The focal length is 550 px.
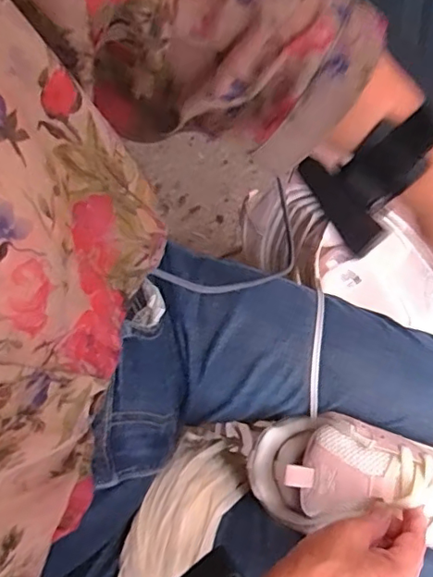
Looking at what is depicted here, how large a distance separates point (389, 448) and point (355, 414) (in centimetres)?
4.2

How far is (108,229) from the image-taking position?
0.967 feet

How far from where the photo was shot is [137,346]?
381 mm

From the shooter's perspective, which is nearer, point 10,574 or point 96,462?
point 10,574

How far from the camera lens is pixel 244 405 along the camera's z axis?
1.545 ft

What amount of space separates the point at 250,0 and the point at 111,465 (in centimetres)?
27.5

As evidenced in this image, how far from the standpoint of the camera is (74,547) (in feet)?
1.200

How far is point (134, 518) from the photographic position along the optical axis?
418 millimetres

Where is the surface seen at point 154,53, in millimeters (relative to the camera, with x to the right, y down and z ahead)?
(-31, -124, 307)

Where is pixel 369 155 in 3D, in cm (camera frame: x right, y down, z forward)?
(8.9, -7.6, 31.1)

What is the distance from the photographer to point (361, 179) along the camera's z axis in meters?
0.325

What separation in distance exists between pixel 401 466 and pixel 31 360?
11.12 inches

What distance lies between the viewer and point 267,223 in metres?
0.688

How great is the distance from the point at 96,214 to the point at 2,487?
13.4 centimetres

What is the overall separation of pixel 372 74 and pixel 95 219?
16.1cm

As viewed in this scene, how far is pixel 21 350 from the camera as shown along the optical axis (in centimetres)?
24.0

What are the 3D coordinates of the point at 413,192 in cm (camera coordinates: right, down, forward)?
(11.2, -5.3, 30.0)

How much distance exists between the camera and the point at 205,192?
105.6cm

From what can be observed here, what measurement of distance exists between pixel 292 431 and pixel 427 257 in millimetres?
298
